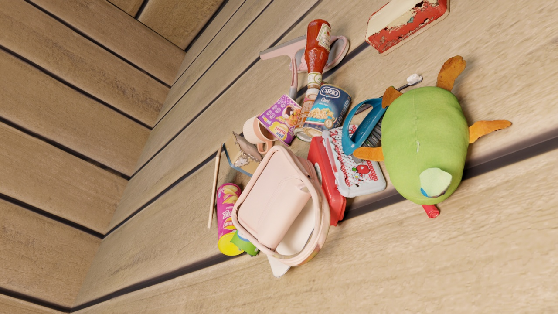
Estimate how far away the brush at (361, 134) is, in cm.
71.7
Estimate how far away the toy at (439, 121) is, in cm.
59.8
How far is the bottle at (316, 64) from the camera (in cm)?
95.5
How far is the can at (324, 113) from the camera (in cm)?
87.9
